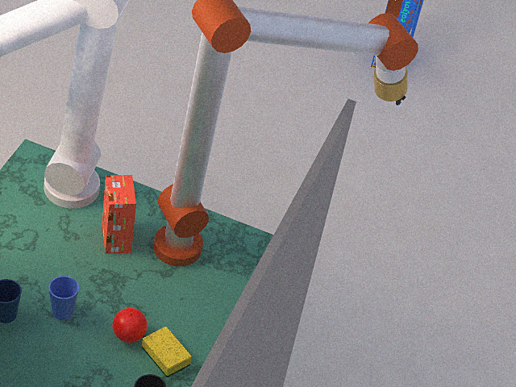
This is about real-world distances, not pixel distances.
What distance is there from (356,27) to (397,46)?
110 mm

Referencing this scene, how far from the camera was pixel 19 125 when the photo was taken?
429.0cm

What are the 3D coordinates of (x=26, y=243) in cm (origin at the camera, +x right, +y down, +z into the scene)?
(-56.4, 12.1, 311.0)

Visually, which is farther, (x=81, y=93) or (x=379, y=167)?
(x=379, y=167)

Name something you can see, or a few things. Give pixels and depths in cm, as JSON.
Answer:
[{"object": "box", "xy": [118, 214], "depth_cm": 302.6}, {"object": "sponge", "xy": [166, 351], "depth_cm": 289.6}]

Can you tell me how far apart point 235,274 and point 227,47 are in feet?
2.247

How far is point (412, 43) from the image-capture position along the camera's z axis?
2.901 metres

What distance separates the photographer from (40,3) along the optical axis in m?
2.774

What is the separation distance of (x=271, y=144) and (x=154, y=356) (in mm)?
1613

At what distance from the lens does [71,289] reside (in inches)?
116.33

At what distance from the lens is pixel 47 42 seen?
460.8 cm

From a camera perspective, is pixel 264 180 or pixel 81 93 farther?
pixel 264 180

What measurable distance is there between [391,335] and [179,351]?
1137 millimetres

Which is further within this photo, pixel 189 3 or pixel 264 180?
pixel 189 3

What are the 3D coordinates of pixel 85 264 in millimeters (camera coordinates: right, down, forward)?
(-418, 170, 3090)

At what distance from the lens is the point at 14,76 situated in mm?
4454

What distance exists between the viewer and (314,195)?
2.785 m

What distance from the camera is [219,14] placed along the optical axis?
2.624 m
